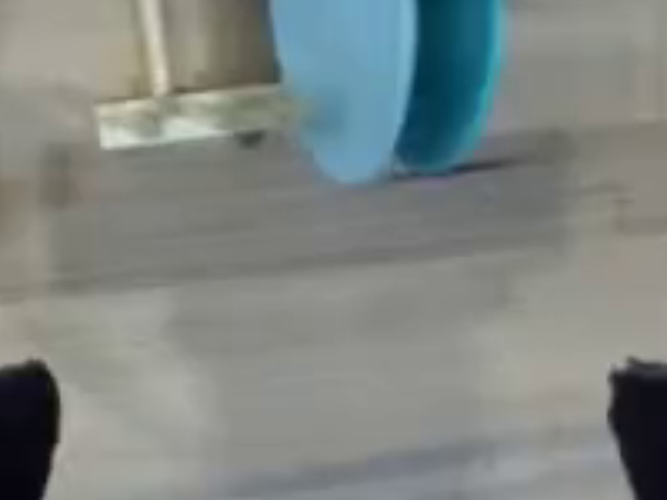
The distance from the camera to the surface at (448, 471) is 0.490 m.
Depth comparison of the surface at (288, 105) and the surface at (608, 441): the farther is the surface at (608, 441).
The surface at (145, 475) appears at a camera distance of 0.460 m.
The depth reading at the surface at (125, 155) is 0.442 m.
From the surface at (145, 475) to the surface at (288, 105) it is 0.150 m.
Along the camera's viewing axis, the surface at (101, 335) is 0.449 m out.
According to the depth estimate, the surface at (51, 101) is 0.433 m from the camera.
